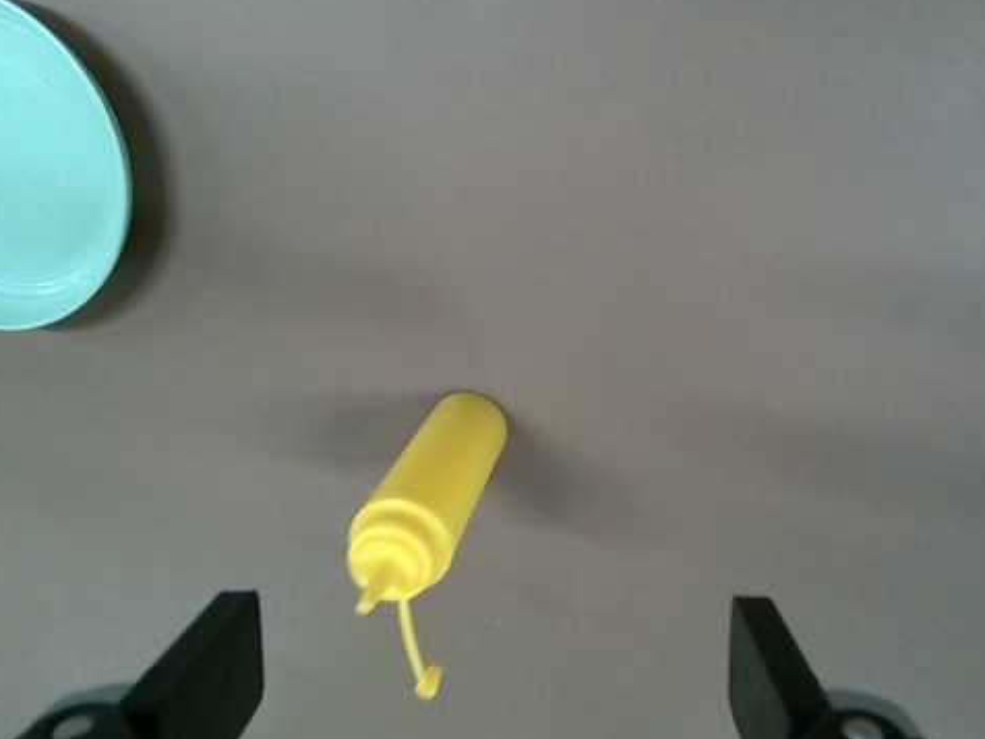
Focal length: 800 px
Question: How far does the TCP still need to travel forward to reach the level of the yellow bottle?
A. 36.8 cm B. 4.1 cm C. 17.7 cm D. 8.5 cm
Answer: C.

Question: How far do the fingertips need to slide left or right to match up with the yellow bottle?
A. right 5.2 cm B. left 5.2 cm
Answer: B.

